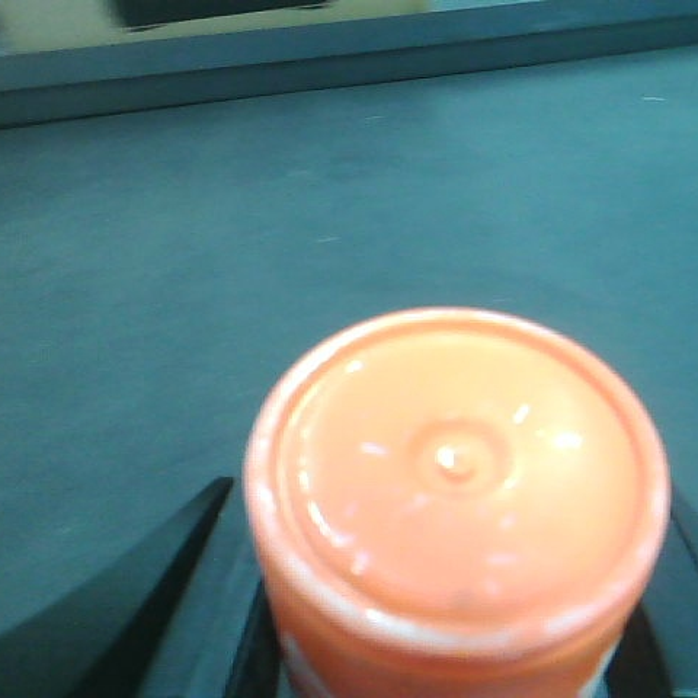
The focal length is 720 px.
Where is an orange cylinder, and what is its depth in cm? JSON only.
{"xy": [457, 479], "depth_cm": 8.3}
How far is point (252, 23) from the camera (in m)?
0.761
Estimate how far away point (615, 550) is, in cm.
7.7
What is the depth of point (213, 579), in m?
0.090
